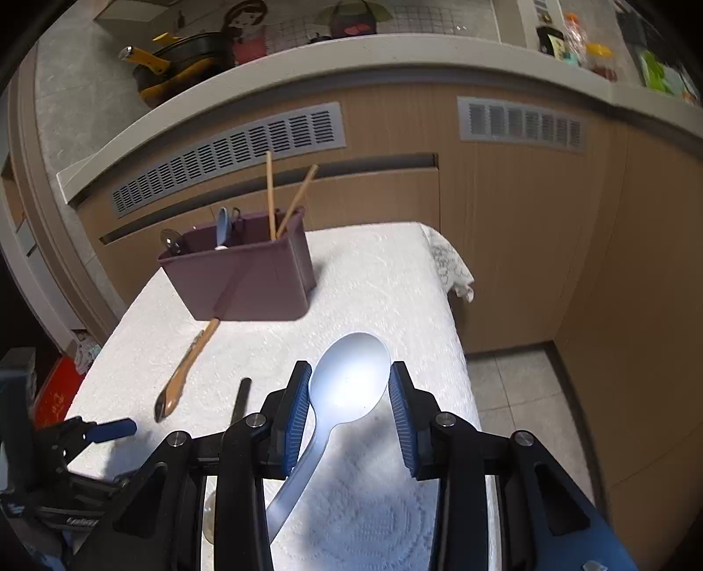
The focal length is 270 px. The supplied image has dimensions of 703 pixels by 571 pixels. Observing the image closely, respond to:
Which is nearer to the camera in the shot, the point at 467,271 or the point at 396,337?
the point at 396,337

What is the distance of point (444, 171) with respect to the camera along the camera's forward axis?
0.407m

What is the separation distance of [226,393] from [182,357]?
99 mm

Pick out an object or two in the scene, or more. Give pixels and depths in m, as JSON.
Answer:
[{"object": "white plastic spoon", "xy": [352, 378], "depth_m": 0.119}, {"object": "maroon utensil caddy", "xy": [246, 281], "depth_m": 0.276}, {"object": "tiled floor", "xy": [519, 395], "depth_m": 0.650}, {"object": "table", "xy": [396, 272], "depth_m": 0.349}]

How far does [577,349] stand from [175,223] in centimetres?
105.9

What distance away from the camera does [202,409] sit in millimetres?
226

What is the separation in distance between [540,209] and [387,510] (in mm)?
556

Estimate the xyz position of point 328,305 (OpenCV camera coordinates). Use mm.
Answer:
(-25, 9, 321)

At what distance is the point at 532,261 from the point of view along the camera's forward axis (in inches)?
19.65

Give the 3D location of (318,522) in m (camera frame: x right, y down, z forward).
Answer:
(-0.022, 0.158, 0.141)

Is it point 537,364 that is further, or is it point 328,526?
point 537,364

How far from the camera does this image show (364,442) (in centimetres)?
18.8

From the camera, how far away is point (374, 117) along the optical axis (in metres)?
0.360

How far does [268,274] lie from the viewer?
0.267 meters

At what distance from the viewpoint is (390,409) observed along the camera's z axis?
20.8 centimetres

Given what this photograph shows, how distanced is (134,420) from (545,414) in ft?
3.004

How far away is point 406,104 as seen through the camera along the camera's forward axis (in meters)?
0.341

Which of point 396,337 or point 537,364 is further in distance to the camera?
point 537,364
